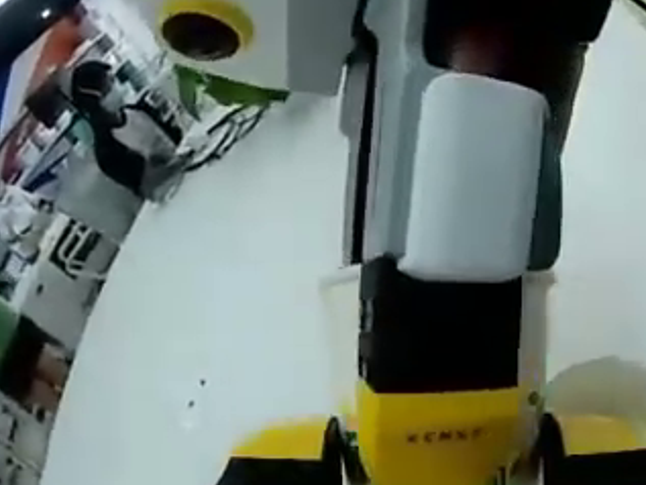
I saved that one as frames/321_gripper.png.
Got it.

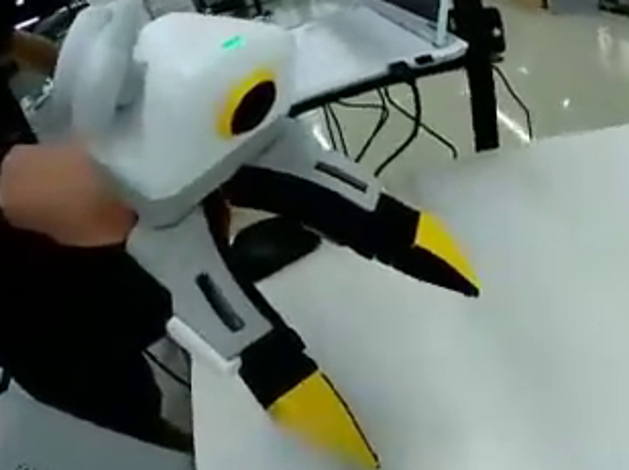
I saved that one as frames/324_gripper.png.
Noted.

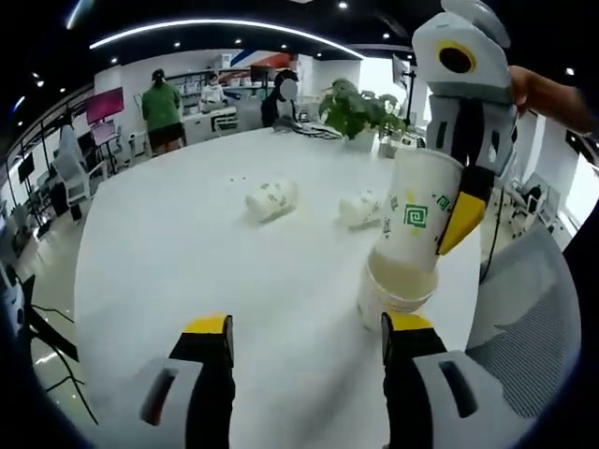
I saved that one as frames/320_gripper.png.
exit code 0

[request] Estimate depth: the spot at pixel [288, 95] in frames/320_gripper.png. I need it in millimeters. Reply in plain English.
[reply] Measured from the camera, the spot at pixel [288, 95] in frames/320_gripper.png is 1483 mm away.
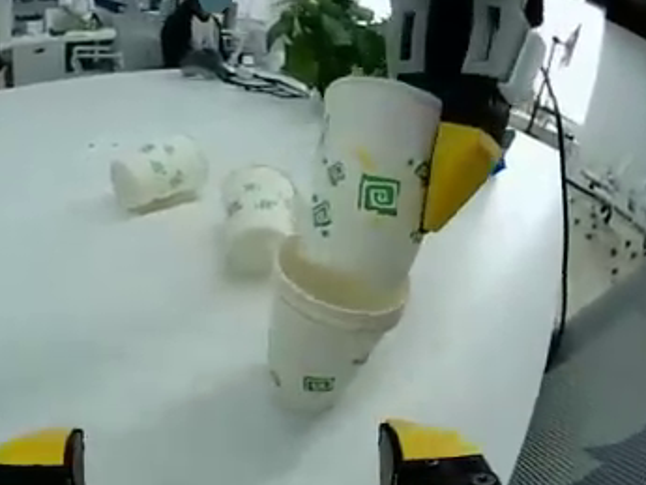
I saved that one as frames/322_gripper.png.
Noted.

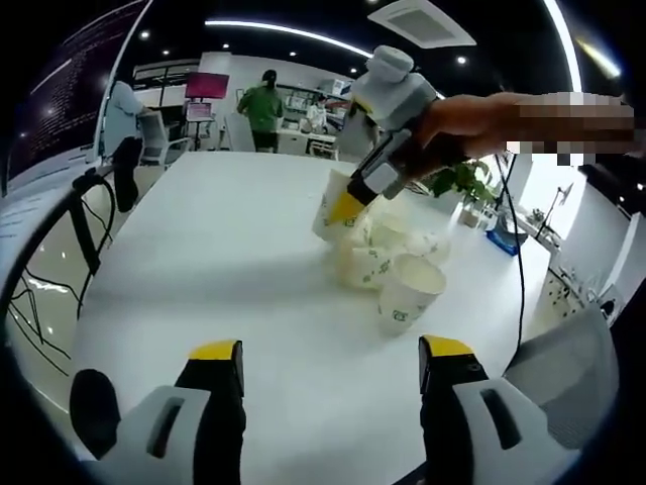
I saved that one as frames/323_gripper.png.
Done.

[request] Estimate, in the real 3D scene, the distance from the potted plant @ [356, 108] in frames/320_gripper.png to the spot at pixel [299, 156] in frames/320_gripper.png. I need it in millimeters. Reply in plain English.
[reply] From the potted plant @ [356, 108] in frames/320_gripper.png to the spot at pixel [299, 156] in frames/320_gripper.png it is 301 mm.
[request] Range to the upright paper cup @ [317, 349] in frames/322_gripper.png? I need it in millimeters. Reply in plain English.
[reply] The camera is separated from the upright paper cup @ [317, 349] in frames/322_gripper.png by 197 mm.
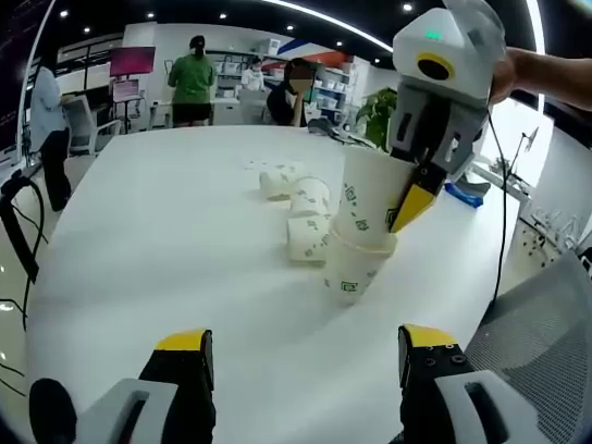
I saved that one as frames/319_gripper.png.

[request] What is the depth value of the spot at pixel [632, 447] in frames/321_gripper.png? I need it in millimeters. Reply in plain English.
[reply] The z-distance from the camera to the spot at pixel [632, 447] in frames/321_gripper.png is 71 mm.
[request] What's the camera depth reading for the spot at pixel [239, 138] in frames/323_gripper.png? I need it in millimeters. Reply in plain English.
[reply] The distance from the camera to the spot at pixel [239, 138] in frames/323_gripper.png is 1144 mm.
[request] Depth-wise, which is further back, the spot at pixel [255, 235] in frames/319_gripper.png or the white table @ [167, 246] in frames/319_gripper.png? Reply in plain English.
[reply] Of the spot at pixel [255, 235] in frames/319_gripper.png and the white table @ [167, 246] in frames/319_gripper.png, the more distant from the viewpoint is the spot at pixel [255, 235] in frames/319_gripper.png.
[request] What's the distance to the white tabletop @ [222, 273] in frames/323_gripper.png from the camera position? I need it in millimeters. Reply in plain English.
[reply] The camera is separated from the white tabletop @ [222, 273] in frames/323_gripper.png by 269 mm.
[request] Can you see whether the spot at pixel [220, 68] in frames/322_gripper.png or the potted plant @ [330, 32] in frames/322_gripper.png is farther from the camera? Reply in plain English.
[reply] Of the spot at pixel [220, 68] in frames/322_gripper.png and the potted plant @ [330, 32] in frames/322_gripper.png, the more distant from the viewpoint is the spot at pixel [220, 68] in frames/322_gripper.png.
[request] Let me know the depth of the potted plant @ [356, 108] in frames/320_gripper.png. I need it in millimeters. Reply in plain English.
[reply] The distance from the camera to the potted plant @ [356, 108] in frames/320_gripper.png is 654 mm.
